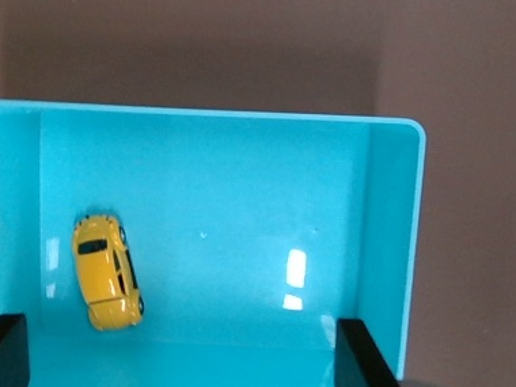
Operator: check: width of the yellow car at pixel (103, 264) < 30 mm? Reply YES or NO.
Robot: NO
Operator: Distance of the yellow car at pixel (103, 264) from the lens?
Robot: I'd estimate 45.1 cm.
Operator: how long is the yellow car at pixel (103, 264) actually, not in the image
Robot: It's 10.4 cm long.
